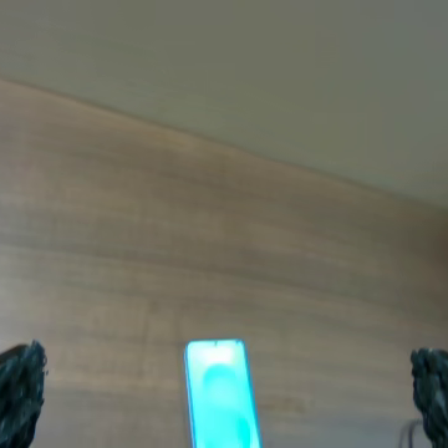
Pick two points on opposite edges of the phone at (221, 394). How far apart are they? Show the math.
True span ~ 6.8 cm
Endpoints: (188, 397), (251, 392)
Span in the image = sqrt((251 - 188)**2 + (397 - 392)**2) = 63 px
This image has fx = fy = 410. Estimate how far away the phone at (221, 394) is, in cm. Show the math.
Depth = focal length * true span / span in the image = 410 * 6.8 / 63 = 44.3 cm
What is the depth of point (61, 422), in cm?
35.5
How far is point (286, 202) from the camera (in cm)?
62.6
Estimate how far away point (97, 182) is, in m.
0.510
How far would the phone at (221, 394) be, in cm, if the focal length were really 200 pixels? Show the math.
Depth = focal length * true span / span in the image = 200 * 6.8 / 63 = 21.6 cm
